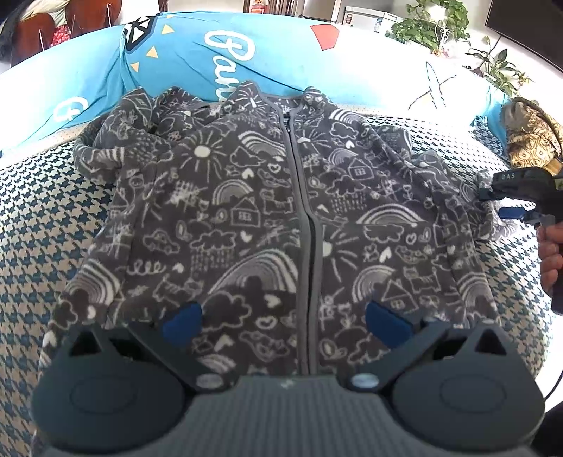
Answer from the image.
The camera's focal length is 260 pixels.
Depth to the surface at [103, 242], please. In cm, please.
That's 16.9 cm.
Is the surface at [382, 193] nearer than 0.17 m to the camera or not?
no
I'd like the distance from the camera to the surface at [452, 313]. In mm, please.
I'd say 187 mm.
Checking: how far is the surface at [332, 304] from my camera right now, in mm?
The depth is 189 mm.
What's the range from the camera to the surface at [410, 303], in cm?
Roughly 19.4 cm.
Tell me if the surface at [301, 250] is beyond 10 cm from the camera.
yes
